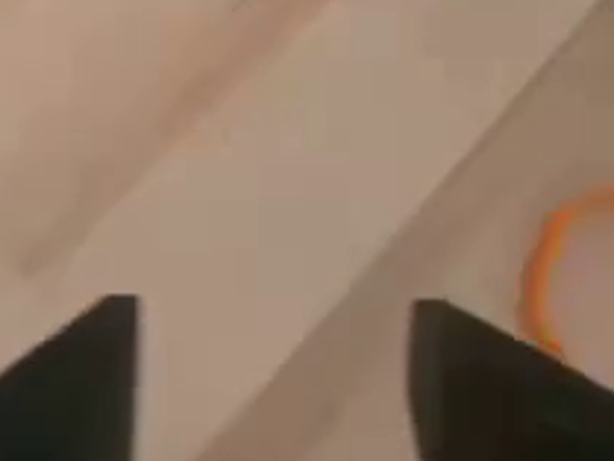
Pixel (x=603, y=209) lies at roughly 0.218 m from the camera.
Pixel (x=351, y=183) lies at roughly 0.203 m from the camera.
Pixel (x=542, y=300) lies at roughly 0.207 m from the camera.
